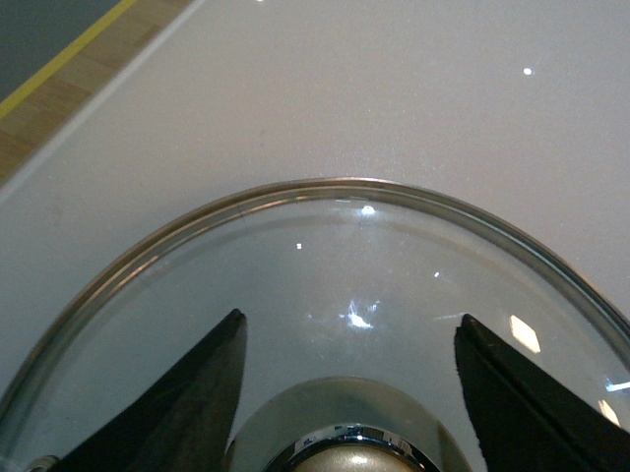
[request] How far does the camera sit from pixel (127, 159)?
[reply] approximately 0.190 meters
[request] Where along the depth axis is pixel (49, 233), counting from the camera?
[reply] approximately 0.171 meters
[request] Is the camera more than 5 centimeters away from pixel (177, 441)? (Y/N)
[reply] Y
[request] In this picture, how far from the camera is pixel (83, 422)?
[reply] approximately 0.134 meters
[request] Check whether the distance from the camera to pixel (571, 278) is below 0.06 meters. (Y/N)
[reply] N
